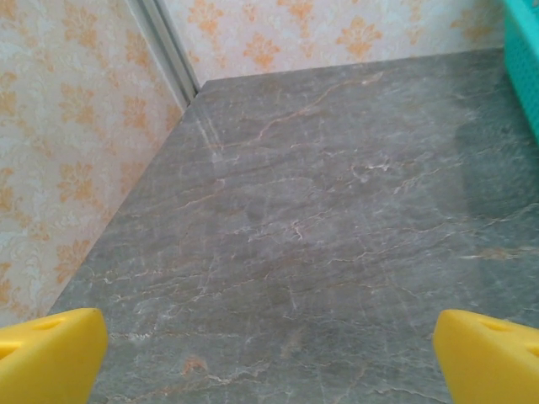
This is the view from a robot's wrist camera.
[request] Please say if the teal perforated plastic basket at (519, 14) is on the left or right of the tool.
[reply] Right
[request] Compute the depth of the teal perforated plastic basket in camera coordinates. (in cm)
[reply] 25.4 cm
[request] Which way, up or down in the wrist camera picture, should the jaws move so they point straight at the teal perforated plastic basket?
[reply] Up
